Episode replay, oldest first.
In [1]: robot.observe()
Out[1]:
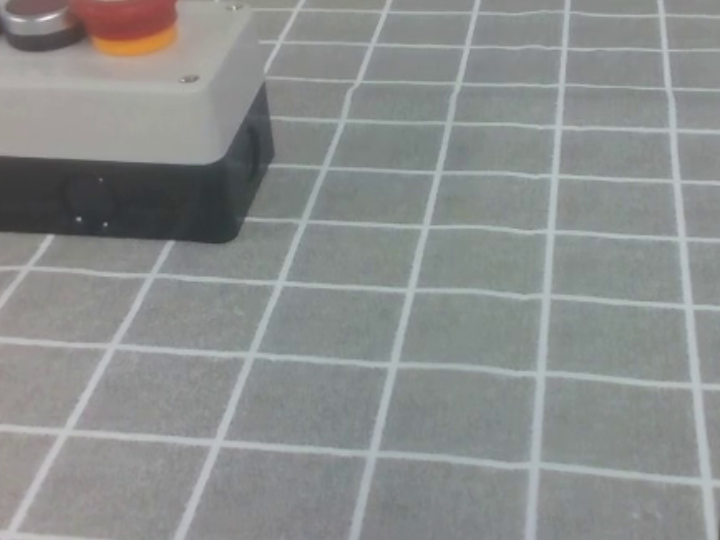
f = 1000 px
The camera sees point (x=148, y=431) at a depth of 0.311 m.
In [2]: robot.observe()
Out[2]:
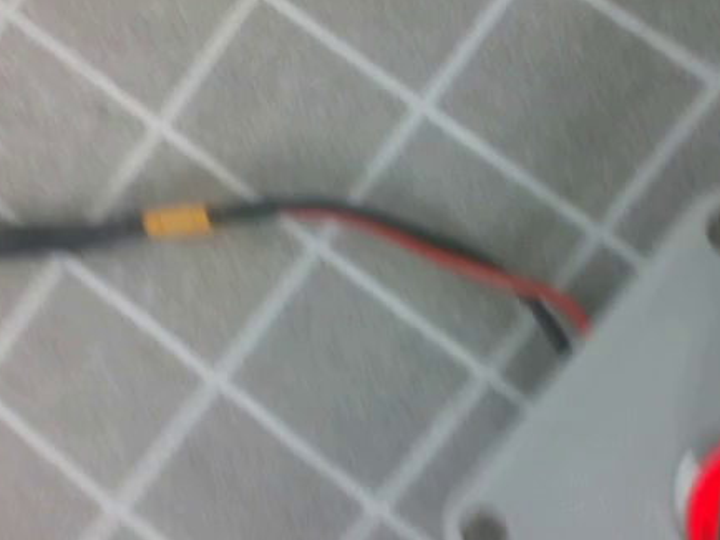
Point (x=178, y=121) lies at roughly 0.241 m from the camera.
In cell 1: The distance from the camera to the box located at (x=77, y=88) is 0.355 m.
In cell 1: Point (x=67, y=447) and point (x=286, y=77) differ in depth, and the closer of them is point (x=67, y=447).
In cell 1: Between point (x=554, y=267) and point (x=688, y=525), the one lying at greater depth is point (x=554, y=267).
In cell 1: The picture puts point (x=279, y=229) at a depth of 0.391 m.
